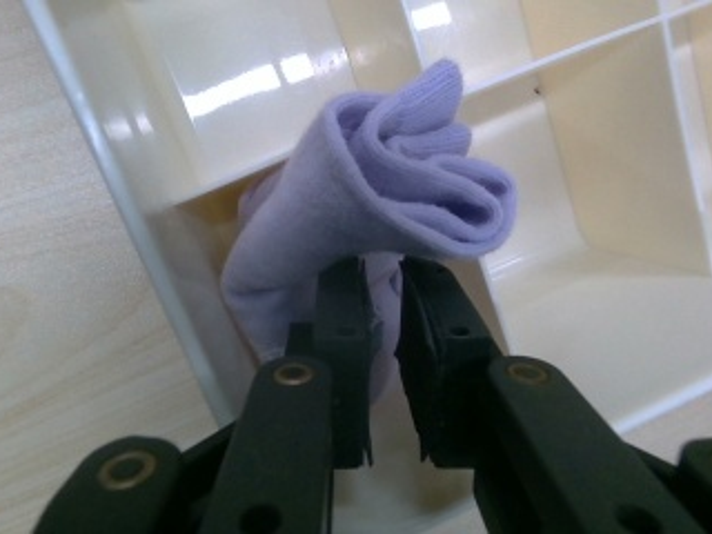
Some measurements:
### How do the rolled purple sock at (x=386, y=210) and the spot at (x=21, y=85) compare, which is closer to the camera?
rolled purple sock at (x=386, y=210)

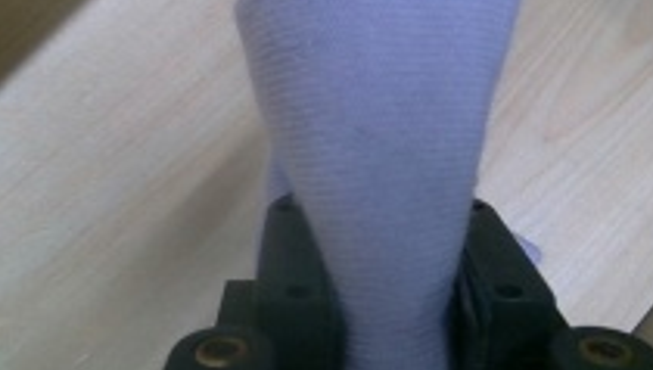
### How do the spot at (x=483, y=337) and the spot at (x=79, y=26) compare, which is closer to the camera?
spot at (x=483, y=337)

